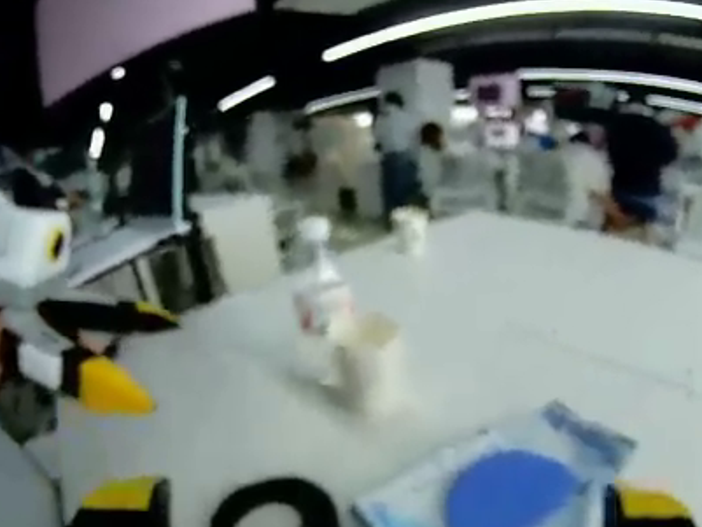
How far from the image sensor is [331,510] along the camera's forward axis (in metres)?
0.229

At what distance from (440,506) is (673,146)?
2.581m

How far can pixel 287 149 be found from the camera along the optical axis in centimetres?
465.9

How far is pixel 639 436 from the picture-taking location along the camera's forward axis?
0.240 m

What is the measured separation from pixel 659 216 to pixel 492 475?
2.586m

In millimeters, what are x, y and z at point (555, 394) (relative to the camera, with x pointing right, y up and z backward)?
(210, -129, -322)

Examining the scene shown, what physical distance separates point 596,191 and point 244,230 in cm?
228.3

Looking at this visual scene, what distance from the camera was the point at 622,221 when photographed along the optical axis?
2.040 metres

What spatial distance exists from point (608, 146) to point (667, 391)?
2483 mm

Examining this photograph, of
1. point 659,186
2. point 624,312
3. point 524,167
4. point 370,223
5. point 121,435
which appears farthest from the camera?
point 370,223

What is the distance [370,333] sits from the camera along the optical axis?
352 mm

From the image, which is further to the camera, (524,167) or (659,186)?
(524,167)

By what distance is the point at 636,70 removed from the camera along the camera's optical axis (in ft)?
10.774

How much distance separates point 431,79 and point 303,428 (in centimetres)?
459.1

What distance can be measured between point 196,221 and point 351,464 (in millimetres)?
677

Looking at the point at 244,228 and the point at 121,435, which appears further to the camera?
the point at 244,228

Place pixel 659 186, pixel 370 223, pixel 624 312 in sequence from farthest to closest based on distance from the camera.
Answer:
pixel 370 223, pixel 659 186, pixel 624 312

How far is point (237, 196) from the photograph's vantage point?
7.794 feet

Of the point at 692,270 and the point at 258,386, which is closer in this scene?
the point at 258,386

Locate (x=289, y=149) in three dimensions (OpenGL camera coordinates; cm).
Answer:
(-80.0, 149.3, -465.9)

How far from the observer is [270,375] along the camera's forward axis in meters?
0.427

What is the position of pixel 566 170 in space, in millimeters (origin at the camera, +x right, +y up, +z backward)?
(1396, 670, -2130)

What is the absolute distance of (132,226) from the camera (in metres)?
0.808
